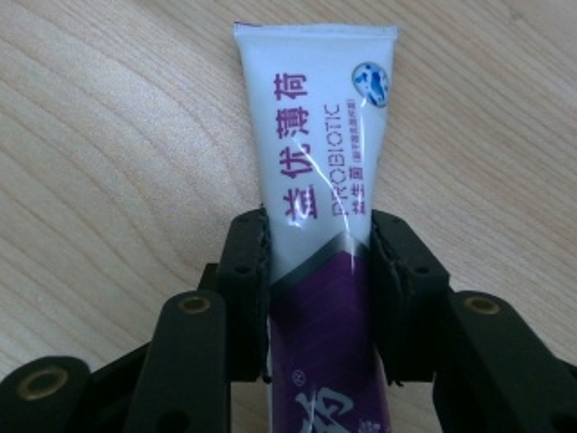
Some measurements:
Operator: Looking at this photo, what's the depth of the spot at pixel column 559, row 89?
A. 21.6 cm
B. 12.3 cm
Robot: B
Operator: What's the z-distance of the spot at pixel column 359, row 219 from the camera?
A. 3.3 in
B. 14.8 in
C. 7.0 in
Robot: A
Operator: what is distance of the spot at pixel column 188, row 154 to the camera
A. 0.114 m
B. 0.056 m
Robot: A
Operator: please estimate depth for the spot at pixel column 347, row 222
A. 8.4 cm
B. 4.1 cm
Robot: A
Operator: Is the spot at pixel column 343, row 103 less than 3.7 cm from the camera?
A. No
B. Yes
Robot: A
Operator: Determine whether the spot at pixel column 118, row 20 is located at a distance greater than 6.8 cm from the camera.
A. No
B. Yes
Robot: B
